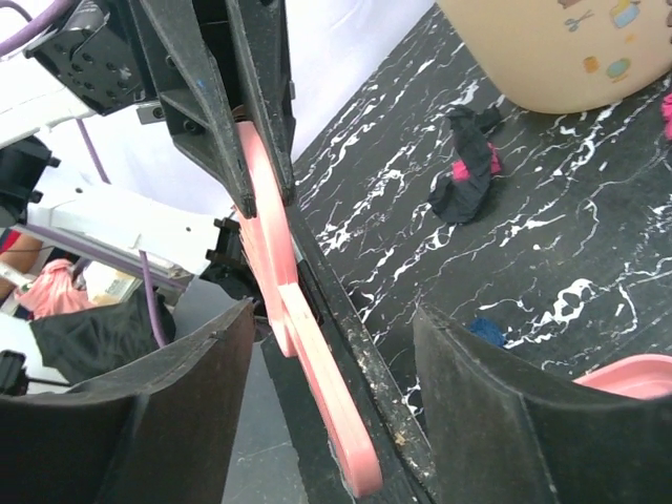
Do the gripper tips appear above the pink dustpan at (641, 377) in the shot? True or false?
True.
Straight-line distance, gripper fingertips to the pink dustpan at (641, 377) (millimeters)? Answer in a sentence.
The distance separating the pink dustpan at (641, 377) from the fingertips is 265 mm.
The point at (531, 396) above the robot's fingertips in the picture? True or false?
False.
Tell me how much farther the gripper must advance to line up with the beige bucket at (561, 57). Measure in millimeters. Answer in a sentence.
Along the tool axis, the beige bucket sits beyond the tool tip by 279 mm.
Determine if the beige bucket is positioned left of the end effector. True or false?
False.
